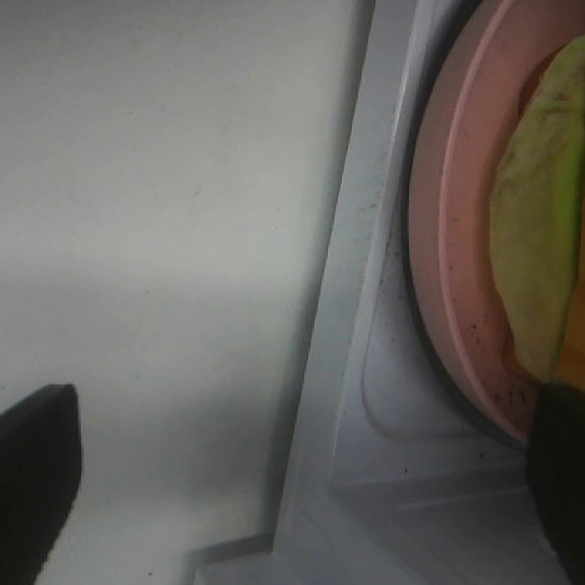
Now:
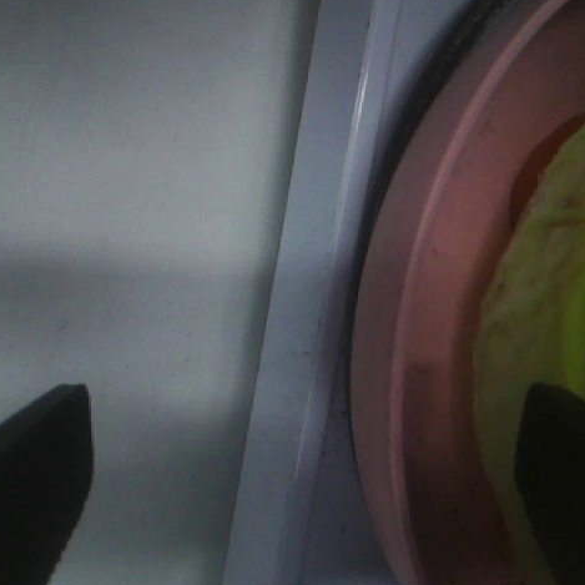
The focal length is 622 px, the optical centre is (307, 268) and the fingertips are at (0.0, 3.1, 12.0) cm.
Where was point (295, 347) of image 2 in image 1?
[363, 204]
